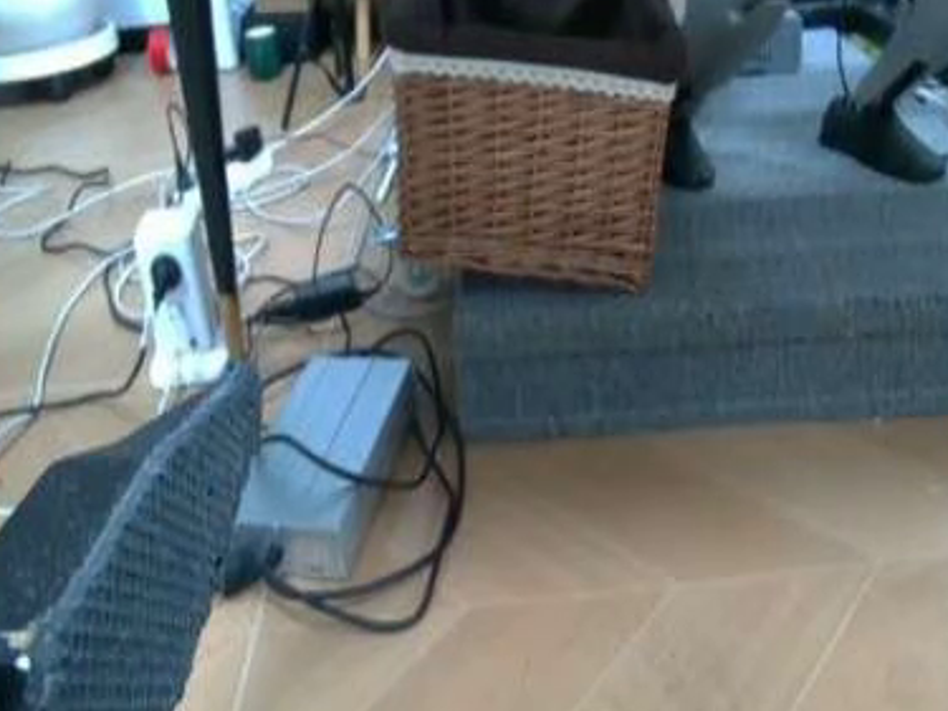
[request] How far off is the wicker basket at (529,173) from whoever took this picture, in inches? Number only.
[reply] 34.7
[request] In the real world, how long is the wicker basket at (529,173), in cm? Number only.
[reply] 27.9
